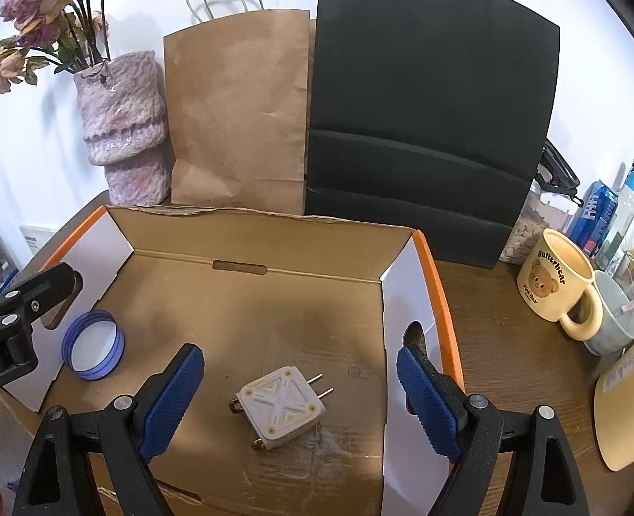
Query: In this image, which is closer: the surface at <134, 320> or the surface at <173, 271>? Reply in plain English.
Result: The closer one is the surface at <134, 320>.
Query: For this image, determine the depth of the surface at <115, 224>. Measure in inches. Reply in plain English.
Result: 9.5 inches from the camera.
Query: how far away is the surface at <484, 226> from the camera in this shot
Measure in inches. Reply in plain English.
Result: I'd estimate 10.6 inches.
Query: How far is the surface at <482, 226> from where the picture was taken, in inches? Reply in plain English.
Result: 10.6 inches, roughly.
